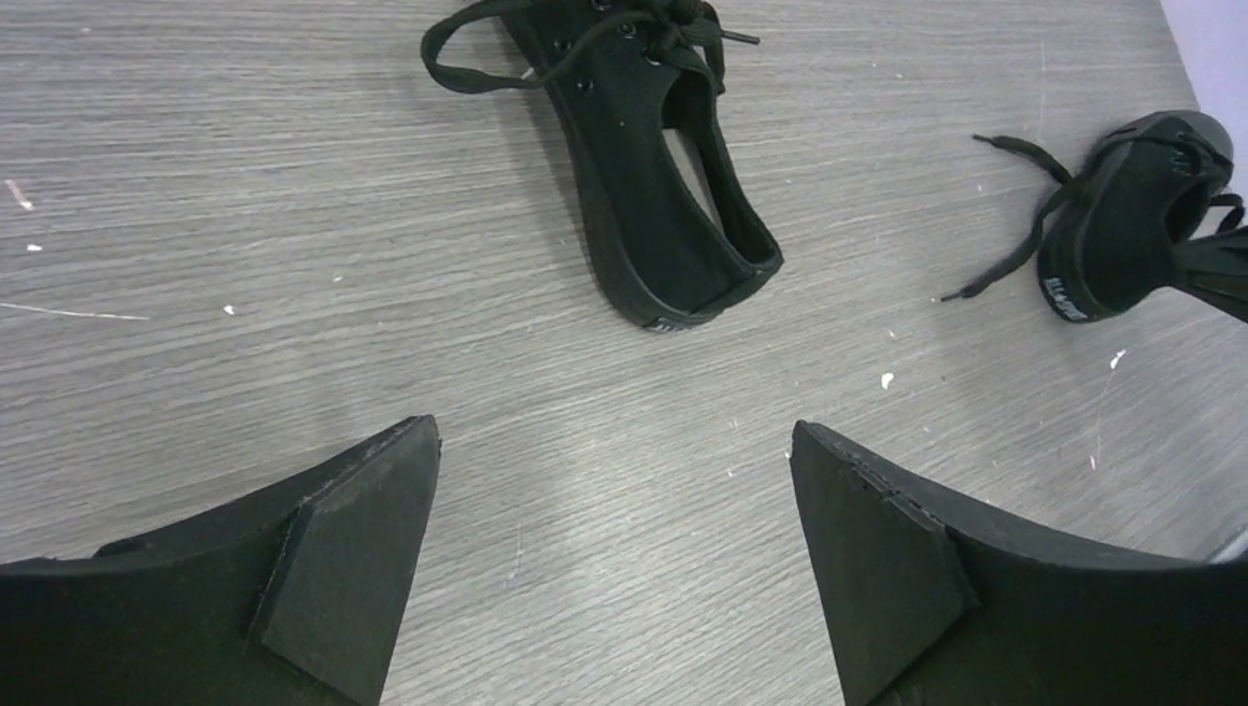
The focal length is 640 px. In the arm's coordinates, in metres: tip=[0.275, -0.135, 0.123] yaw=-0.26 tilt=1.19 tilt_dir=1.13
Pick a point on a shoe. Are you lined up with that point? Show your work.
Shoe: pixel (630, 81)
Where the gripper would land if it went straight down: (496, 473)
Gap right in the picture ≈ 0.027 m
Gap up in the picture ≈ 0.142 m
Picture right, in the arm's axes = (cos(yaw), sin(yaw)) = (cos(-0.26), sin(-0.26)) = (0.966, -0.257)
Picture up, in the arm's axes = (-sin(yaw), cos(yaw)) = (0.257, 0.966)
Move = gap right * picture right + gap up * picture up = 0.027 * (0.966, -0.257) + 0.142 * (0.257, 0.966) = (0.063, 0.130) m
Goal = tip + move = (0.275, -0.135) + (0.063, 0.130) = (0.338, -0.005) m
Distance to move = sqrt(0.063^2 + 0.130^2) = 0.144 m
Lined up (within 0.02 m)? 0.144 >= 0.02, so no
